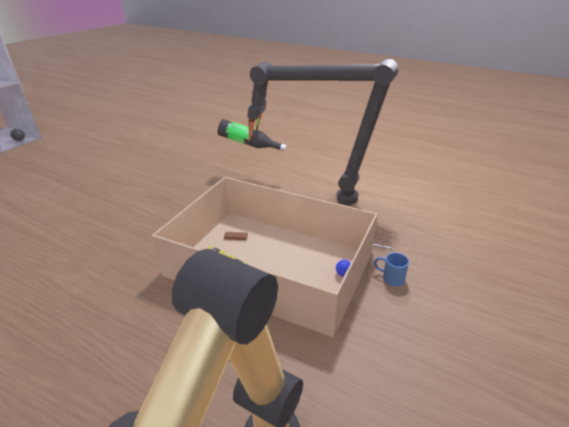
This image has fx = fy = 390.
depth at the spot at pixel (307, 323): 1.1 meters
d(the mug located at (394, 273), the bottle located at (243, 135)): 0.9 meters
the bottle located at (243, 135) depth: 1.7 meters
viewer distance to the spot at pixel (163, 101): 2.8 meters
